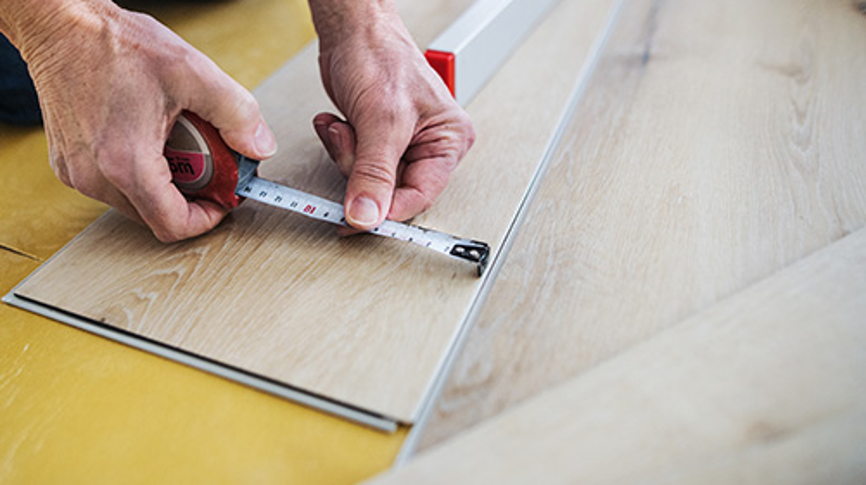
[INFO] the surface at (16, 161) z distance from camera: 26.2 inches
[INFO] sensor-to-tape measure distance: 21.0 inches
[INFO] the surface at (702, 92) range from camera: 25.6 inches
[INFO] lens-to-surface at (127, 325) distance: 19.2 inches
[INFO] lens-to-surface at (132, 94) distance: 18.7 inches
